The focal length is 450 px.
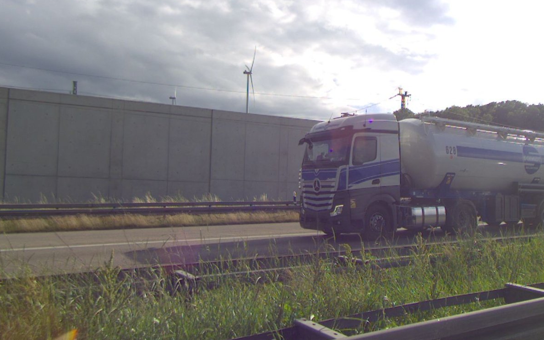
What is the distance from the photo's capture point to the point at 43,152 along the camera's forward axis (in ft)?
72.0

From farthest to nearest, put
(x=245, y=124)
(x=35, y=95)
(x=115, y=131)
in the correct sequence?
1. (x=245, y=124)
2. (x=115, y=131)
3. (x=35, y=95)

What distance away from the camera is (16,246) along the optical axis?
10712 millimetres

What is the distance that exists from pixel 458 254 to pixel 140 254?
6584 mm

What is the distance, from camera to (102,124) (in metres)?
23.3

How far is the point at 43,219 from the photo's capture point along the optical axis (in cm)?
1635

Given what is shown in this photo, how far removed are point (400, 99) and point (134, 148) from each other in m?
46.8

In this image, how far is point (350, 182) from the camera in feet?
47.5

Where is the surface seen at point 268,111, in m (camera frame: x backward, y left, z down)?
(-28.02, 0.23, -3.47)

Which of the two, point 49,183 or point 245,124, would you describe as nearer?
point 49,183

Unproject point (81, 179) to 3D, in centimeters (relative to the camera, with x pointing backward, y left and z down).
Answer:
(-2274, 947, 47)

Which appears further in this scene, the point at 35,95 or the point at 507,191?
the point at 35,95

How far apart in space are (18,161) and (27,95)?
3.02 m

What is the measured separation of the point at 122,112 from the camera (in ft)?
77.9

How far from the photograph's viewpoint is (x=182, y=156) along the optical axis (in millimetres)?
25285

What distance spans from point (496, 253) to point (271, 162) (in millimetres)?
23003

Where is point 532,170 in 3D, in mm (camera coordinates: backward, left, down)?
(-17390, -10232, 40)

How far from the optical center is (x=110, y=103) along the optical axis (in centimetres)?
2343

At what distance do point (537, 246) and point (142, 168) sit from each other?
2112 centimetres

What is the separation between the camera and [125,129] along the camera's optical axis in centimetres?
2379

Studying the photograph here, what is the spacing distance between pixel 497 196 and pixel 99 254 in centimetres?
1440

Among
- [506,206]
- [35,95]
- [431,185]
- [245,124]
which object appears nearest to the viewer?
[431,185]

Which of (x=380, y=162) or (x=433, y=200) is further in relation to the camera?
(x=433, y=200)
